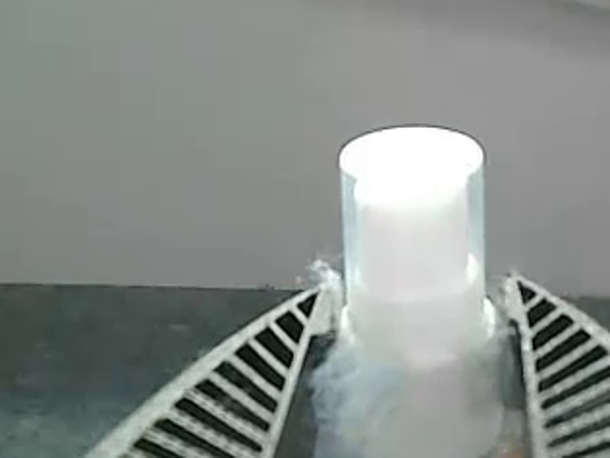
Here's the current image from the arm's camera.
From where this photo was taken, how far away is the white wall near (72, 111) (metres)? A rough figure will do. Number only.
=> 0.49
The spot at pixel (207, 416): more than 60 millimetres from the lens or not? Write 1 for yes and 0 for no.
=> 1
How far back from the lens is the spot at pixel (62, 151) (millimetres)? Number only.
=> 505
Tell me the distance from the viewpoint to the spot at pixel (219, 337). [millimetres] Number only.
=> 540
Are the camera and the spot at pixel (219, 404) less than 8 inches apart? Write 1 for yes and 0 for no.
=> 1
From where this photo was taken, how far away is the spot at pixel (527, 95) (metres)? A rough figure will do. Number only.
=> 0.56
